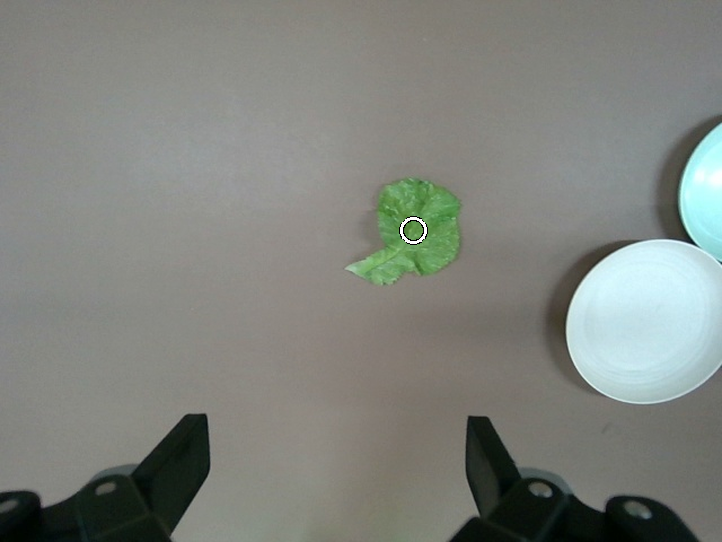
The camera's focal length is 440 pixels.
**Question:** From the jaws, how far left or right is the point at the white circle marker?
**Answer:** 7.4 centimeters to the right.

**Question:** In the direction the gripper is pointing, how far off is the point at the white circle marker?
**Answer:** 42.3 centimeters.

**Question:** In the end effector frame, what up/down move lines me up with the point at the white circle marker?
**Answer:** 8.5 centimeters up.

